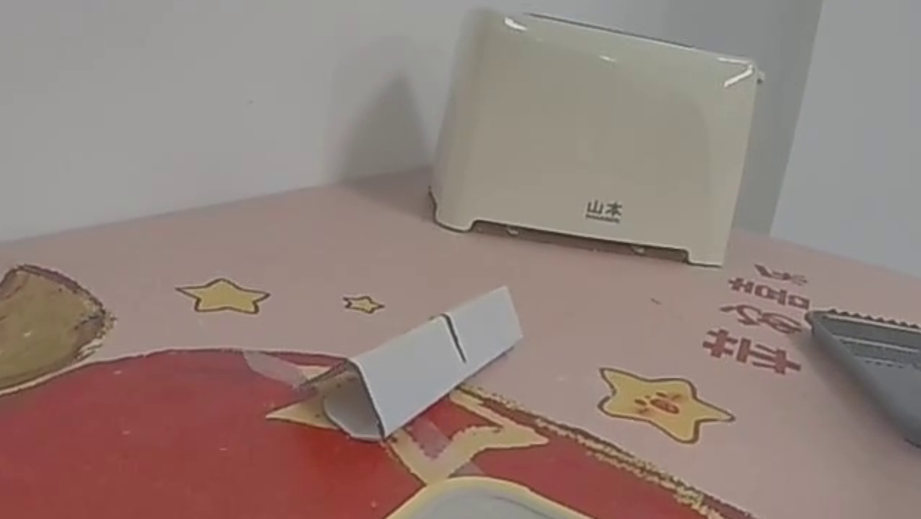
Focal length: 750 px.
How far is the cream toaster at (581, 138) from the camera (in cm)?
57.2
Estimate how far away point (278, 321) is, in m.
0.333
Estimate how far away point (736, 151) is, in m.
0.556
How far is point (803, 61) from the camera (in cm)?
123.5
